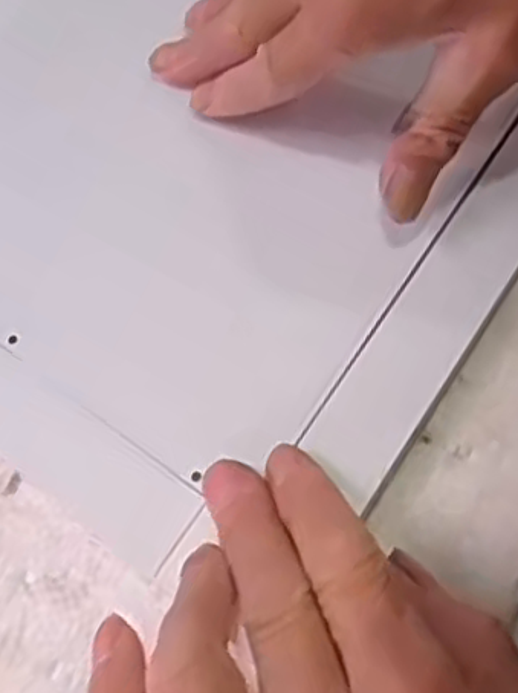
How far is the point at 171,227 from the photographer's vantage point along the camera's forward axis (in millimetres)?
324

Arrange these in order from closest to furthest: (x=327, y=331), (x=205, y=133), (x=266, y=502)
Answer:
(x=266, y=502), (x=327, y=331), (x=205, y=133)

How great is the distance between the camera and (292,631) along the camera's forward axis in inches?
9.02

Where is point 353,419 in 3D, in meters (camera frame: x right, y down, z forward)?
(0.030, 0.022, 0.287)

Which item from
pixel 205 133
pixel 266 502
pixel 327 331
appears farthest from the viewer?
pixel 205 133

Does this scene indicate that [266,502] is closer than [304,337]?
Yes

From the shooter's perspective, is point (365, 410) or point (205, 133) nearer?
point (365, 410)

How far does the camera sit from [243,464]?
0.914 feet

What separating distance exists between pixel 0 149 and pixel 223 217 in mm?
94

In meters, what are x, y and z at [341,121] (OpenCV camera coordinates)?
(0.031, -0.084, 0.320)

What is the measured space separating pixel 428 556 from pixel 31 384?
0.138 m

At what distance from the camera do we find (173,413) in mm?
295

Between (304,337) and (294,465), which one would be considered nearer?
(294,465)

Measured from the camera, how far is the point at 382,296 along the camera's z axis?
299mm

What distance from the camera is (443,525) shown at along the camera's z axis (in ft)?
0.925

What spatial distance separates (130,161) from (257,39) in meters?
0.071

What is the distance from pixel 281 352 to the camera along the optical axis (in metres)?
0.300

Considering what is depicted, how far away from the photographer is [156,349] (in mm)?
306

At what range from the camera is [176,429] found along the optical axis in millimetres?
292

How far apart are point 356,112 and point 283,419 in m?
0.117

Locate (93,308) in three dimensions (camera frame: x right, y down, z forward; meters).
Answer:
(-0.058, -0.014, 0.313)

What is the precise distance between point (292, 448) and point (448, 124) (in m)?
0.112

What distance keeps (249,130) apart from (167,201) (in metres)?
0.041
